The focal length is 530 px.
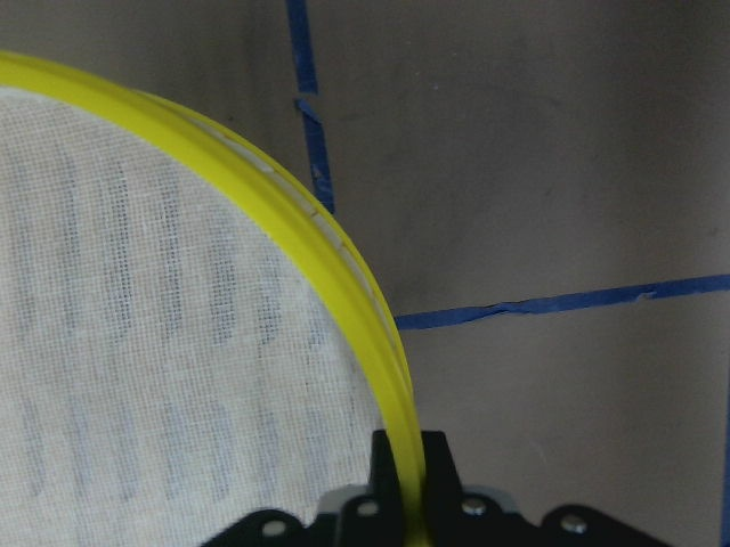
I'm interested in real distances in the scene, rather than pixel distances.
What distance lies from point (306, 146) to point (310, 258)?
190mm

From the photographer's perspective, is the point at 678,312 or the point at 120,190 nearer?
the point at 120,190

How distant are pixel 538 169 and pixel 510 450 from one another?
0.175m

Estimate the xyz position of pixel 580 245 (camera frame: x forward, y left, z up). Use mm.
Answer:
(305, -122, 16)

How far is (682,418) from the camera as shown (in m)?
0.334

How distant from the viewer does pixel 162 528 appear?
0.161m

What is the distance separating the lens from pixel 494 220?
0.983 ft

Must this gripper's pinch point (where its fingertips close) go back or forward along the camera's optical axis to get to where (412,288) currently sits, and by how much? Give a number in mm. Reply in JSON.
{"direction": "forward", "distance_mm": 147}

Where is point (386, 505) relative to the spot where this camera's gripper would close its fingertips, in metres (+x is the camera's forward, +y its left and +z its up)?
(-0.044, 0.008, 0.007)

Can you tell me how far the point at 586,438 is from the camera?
33.5cm

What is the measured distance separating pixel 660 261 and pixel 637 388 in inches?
3.17

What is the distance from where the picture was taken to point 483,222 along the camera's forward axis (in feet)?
0.983

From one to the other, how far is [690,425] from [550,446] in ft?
0.297

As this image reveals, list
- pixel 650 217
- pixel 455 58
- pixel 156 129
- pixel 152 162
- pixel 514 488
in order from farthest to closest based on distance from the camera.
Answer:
pixel 514 488 → pixel 650 217 → pixel 455 58 → pixel 152 162 → pixel 156 129

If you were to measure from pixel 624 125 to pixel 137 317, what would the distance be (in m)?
0.266

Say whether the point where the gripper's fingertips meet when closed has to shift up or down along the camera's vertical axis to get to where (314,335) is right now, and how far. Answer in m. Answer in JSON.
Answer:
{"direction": "up", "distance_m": 0.041}

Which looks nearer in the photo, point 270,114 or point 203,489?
point 203,489

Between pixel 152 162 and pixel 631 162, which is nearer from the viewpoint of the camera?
pixel 152 162

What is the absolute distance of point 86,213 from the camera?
142mm

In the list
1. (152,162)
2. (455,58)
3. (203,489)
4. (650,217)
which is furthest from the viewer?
(650,217)

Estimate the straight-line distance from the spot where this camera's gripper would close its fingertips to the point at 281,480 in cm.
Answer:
3.8

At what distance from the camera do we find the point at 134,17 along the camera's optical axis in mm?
268

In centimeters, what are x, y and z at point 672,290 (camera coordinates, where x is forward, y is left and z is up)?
(31.3, -18.0, -1.0)

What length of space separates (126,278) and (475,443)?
25.3 cm

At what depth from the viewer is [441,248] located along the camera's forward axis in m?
0.303

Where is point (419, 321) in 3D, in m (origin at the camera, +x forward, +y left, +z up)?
(0.312, -0.030, -0.029)

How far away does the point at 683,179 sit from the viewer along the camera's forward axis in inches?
11.73
